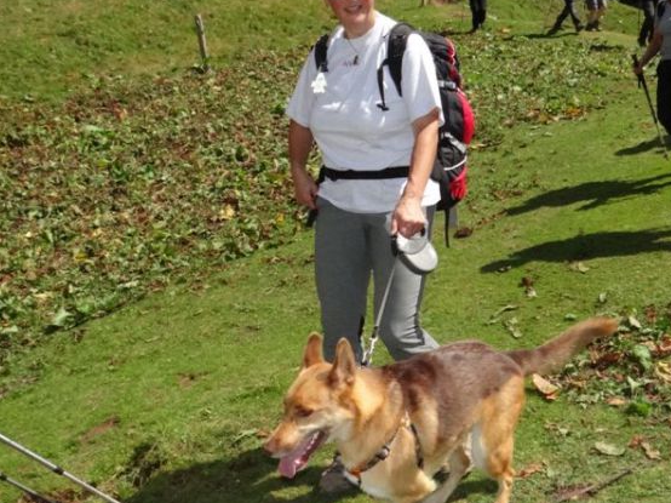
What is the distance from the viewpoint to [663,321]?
6.55 metres

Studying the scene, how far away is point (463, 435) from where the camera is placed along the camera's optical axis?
4.65 meters

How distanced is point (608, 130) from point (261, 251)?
612cm

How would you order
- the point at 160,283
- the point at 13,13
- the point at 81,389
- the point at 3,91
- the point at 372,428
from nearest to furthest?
the point at 372,428, the point at 81,389, the point at 160,283, the point at 3,91, the point at 13,13

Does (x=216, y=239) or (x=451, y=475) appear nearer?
(x=451, y=475)

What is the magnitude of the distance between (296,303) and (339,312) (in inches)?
174

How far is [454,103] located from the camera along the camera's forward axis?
200 inches

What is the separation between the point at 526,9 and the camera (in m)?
30.3

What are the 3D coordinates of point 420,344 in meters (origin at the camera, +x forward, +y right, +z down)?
(5.05, 0.53, 0.57)

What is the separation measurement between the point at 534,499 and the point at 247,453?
2.21 m

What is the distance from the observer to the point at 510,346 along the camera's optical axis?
7.08m

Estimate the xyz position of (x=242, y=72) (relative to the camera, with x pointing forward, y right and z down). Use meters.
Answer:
(21.35, -2.42, -4.71)

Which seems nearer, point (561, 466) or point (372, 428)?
point (372, 428)

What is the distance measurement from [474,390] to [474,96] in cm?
1281

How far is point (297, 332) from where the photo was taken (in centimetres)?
851

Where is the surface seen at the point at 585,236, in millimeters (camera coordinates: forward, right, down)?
(9086, 2827, -164)

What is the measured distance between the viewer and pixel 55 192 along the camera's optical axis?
14.8m

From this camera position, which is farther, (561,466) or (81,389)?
(81,389)

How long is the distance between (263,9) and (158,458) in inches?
867

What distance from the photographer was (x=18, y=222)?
13.8m

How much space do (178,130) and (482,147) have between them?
639cm

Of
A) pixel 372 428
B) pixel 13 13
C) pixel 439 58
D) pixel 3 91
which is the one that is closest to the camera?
pixel 372 428

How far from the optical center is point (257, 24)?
2533cm
